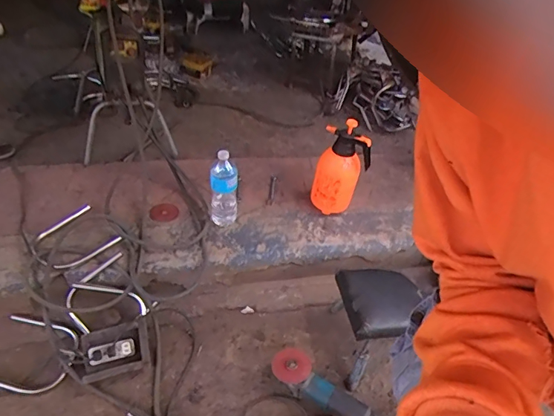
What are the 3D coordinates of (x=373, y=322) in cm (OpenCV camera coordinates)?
(22.9, 27.1, 102.9)

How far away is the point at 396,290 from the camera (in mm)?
1141

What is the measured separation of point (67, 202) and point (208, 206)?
0.428m

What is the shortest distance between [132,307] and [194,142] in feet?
2.406

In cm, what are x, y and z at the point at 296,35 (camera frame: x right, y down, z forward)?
(9.3, -81.6, 204.6)

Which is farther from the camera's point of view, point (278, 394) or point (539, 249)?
point (278, 394)

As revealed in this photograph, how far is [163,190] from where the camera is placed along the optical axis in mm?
1411

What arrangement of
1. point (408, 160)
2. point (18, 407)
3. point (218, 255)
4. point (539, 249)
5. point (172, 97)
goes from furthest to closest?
point (172, 97)
point (408, 160)
point (218, 255)
point (18, 407)
point (539, 249)

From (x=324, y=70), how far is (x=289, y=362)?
136.4cm

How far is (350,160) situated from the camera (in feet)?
4.258

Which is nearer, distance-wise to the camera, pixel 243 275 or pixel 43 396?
pixel 43 396

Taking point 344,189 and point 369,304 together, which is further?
point 344,189

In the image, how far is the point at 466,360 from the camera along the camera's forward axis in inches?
10.96

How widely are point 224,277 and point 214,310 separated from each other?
3.88 inches

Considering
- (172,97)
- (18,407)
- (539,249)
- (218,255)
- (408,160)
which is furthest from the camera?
(172,97)

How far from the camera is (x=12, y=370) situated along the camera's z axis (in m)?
1.076

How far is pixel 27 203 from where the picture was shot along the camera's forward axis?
1271 mm

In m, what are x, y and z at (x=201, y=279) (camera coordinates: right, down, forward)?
(-0.209, 0.199, 1.199)

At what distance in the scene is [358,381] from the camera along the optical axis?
1.107 metres

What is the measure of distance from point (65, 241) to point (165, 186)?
0.365 m

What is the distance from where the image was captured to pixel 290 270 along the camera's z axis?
4.227 ft

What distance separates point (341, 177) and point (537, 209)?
109.0 cm

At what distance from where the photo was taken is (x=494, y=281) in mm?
323
